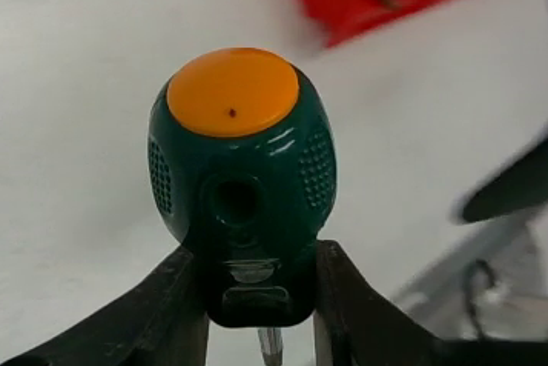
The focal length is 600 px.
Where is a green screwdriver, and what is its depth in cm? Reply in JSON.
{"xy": [241, 160], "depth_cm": 9.0}
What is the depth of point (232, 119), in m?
0.09
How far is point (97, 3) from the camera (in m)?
0.35
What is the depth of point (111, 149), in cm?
35.8
